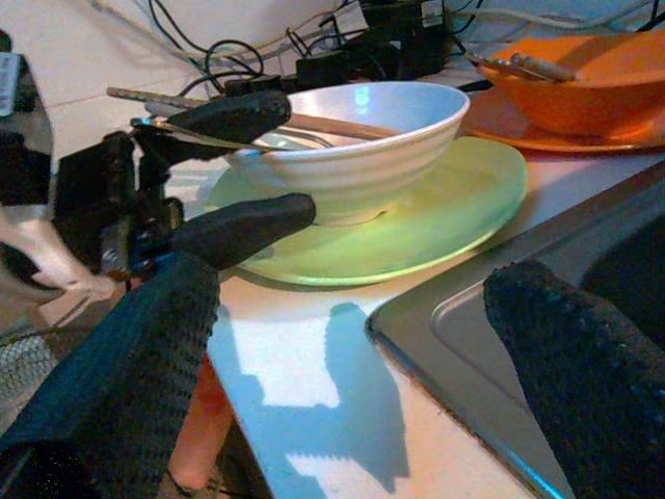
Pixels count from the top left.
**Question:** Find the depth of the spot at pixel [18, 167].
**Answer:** About 146 millimetres.

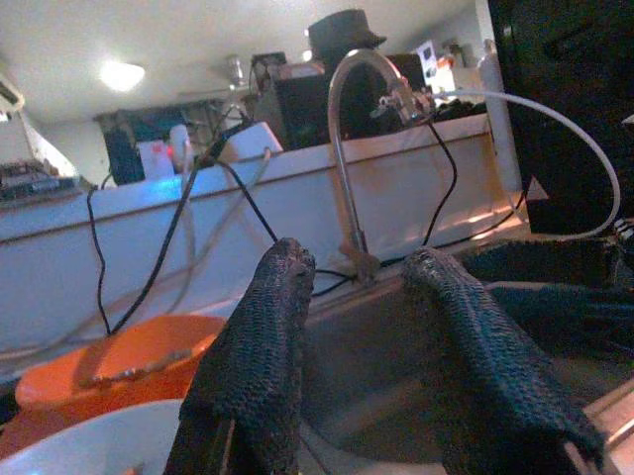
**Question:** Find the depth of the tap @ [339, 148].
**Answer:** About 610 millimetres.

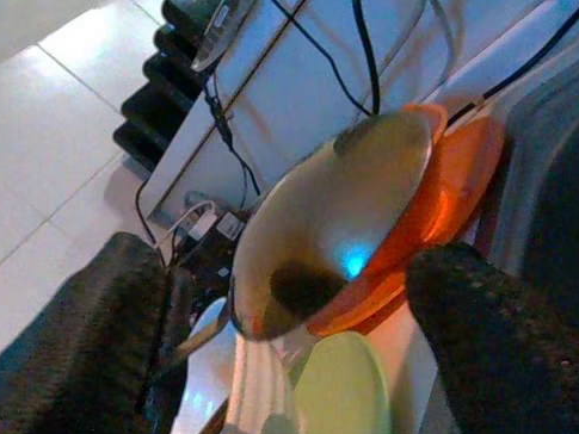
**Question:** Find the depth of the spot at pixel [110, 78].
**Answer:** About 972 millimetres.

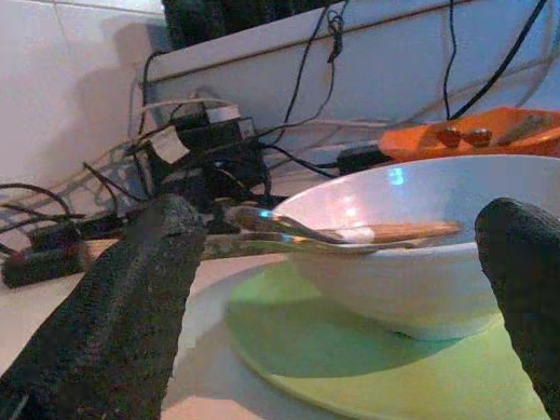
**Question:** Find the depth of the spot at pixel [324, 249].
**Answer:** About 166 millimetres.

